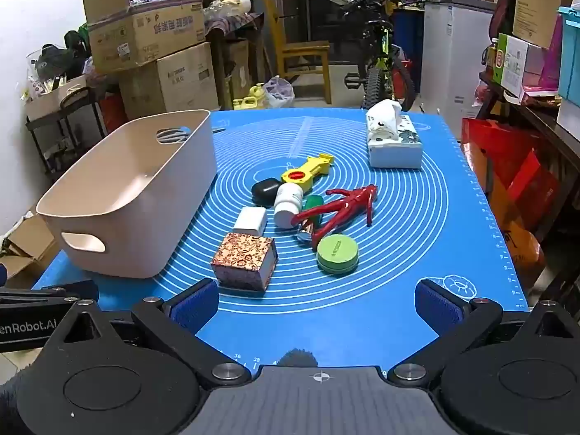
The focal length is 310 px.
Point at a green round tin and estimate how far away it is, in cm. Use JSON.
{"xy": [338, 254], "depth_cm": 34.7}
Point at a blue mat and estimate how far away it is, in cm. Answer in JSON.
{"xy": [406, 313], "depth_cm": 29.9}
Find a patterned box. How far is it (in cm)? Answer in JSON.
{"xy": [245, 262], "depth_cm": 31.4}
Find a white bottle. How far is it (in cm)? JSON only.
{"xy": [288, 204], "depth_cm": 40.0}
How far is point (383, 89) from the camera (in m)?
1.037
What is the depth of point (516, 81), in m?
0.867
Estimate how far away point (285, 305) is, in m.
0.315
